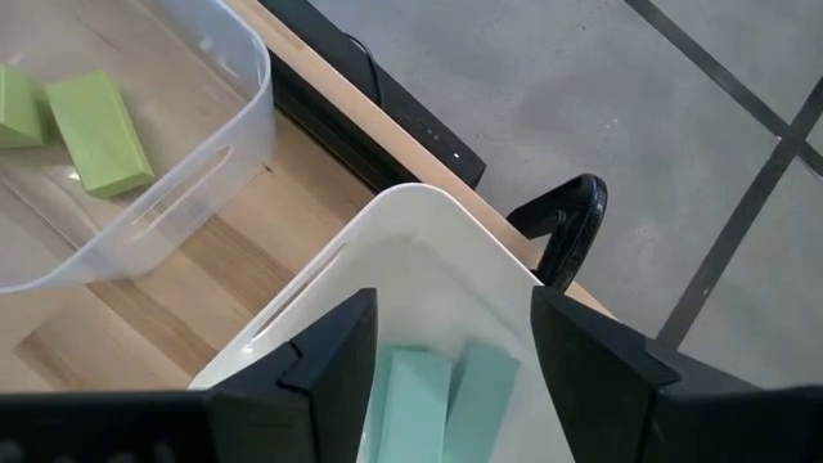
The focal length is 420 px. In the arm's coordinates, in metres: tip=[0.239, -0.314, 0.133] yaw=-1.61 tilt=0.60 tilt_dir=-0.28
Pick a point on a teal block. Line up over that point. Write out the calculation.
Teal block: pixel (484, 385)
Going straight down, the gripper lands at: (399, 315)
Offset right in the image: about 0.048 m
Offset up in the image: about -0.038 m
Image right, in the arm's axes = (cos(yaw), sin(yaw)) = (cos(-1.61), sin(-1.61)) = (-0.039, -0.999)
Image up, in the arm's axes = (-sin(yaw), cos(yaw)) = (0.999, -0.039)
Move = offset right * image right + offset up * image up = 0.048 * (-0.039, -0.999) + (-0.038) * (0.999, -0.039) = (-0.040, -0.046) m
Target = tip + move = (0.239, -0.314) + (-0.040, -0.046) = (0.199, -0.360) m
Length of the move = sqrt((-0.040)^2 + (-0.046)^2) = 0.061 m
Lined up before the move (within 0.02 m)? 0.061 >= 0.02, so no
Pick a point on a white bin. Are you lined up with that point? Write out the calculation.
White bin: pixel (413, 250)
Going straight down, the gripper lands at: (399, 315)
Offset right in the image: about 0.008 m
Offset up in the image: about 0.037 m
Image right, in the arm's axes = (cos(yaw), sin(yaw)) = (cos(-1.61), sin(-1.61)) = (-0.039, -0.999)
Image up, in the arm's axes = (-sin(yaw), cos(yaw)) = (0.999, -0.039)
Move = offset right * image right + offset up * image up = 0.008 * (-0.039, -0.999) + 0.037 * (0.999, -0.039) = (0.037, -0.009) m
Target = tip + move = (0.239, -0.314) + (0.037, -0.009) = (0.276, -0.323) m
Length of the move = sqrt(0.037^2 + (-0.009)^2) = 0.038 m
Lined up (within 0.02 m)? 0.038 >= 0.02, so no
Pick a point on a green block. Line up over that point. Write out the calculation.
Green block: pixel (93, 120)
Going straight down, the gripper lands at: (399, 315)
Offset right in the image: about -0.167 m
Offset up in the image: about 0.099 m
Image right, in the arm's axes = (cos(yaw), sin(yaw)) = (cos(-1.61), sin(-1.61)) = (-0.039, -0.999)
Image up, in the arm's axes = (-sin(yaw), cos(yaw)) = (0.999, -0.039)
Move = offset right * image right + offset up * image up = -0.167 * (-0.039, -0.999) + 0.099 * (0.999, -0.039) = (0.105, 0.163) m
Target = tip + move = (0.239, -0.314) + (0.105, 0.163) = (0.344, -0.151) m
Length of the move = sqrt(0.105^2 + 0.163^2) = 0.194 m
Lined up before the move (within 0.02 m)? 0.194 >= 0.02, so no
